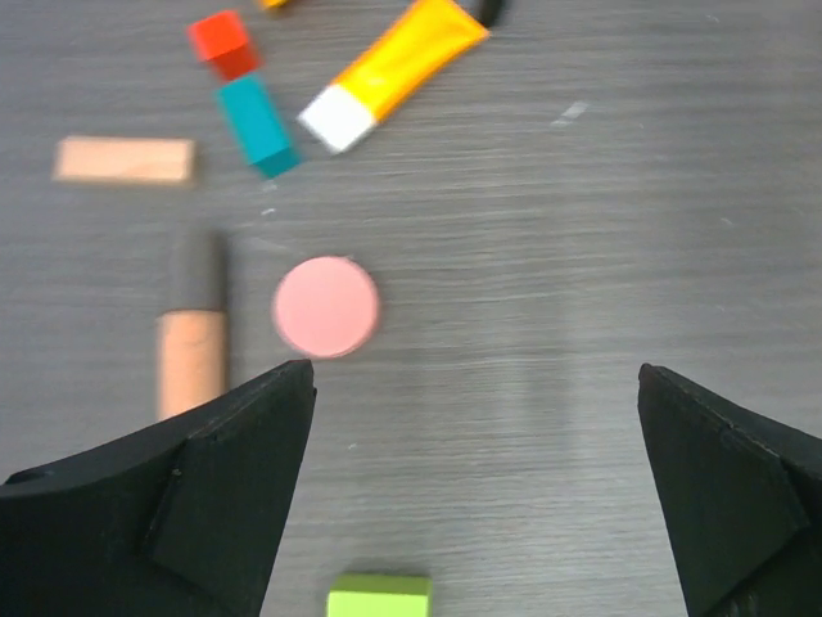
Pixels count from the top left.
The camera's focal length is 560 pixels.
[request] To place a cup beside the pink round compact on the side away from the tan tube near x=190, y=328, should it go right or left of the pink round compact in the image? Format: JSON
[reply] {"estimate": "right"}
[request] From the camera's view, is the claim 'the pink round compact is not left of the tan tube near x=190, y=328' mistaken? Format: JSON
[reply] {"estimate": "no"}
